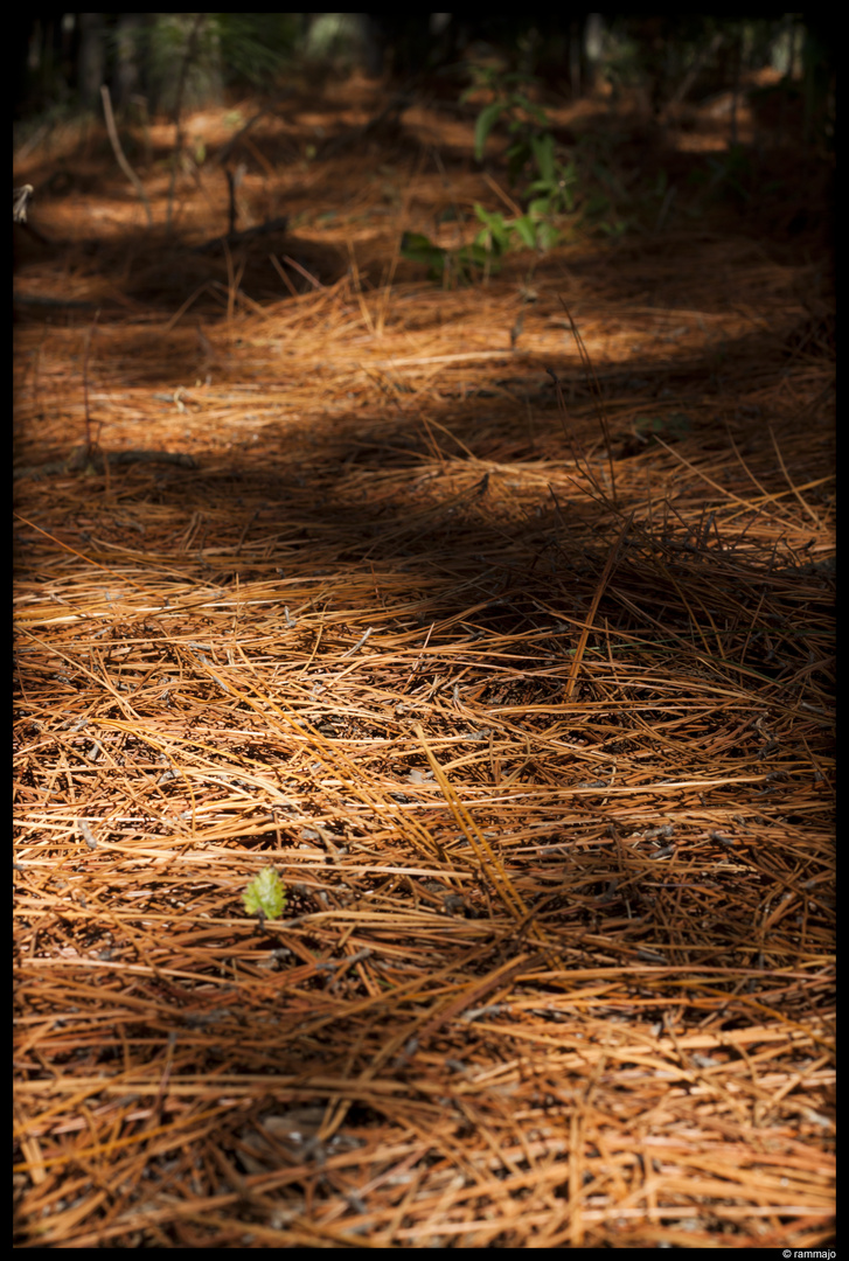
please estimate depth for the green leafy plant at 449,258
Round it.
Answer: 197 centimetres
